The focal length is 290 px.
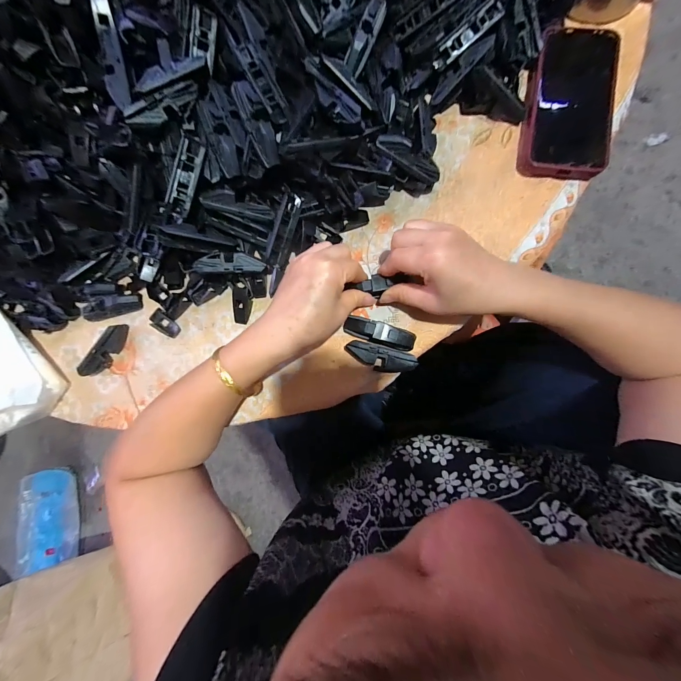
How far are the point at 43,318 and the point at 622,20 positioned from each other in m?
0.710

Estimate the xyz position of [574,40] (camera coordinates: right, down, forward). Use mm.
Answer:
(265, -339, 324)

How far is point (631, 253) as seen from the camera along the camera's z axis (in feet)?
2.941

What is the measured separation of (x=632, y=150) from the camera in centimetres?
85.5

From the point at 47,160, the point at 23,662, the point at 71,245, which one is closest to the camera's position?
the point at 47,160

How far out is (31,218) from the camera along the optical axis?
30.5cm

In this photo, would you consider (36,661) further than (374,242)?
Yes

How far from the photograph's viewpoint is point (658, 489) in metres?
0.188

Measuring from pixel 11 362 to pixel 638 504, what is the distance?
0.599m

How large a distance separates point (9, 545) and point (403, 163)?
182.0cm

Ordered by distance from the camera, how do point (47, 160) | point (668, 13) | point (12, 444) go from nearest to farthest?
point (47, 160) < point (668, 13) < point (12, 444)

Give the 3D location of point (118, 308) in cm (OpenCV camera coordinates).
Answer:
(-26.2, -3.8, 33.9)

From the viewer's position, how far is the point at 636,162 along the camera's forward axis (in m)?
0.850

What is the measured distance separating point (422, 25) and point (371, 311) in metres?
0.299

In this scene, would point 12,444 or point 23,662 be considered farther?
point 12,444

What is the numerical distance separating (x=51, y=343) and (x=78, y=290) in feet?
0.286

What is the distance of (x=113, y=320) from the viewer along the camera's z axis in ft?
1.125

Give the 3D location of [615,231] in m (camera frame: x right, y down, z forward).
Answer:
(0.858, -0.340, 0.893)

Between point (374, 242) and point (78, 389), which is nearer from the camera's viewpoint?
point (374, 242)

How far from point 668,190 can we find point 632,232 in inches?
4.88

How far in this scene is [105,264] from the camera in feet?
1.098

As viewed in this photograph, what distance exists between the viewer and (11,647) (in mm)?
693

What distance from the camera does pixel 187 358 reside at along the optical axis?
0.336 meters
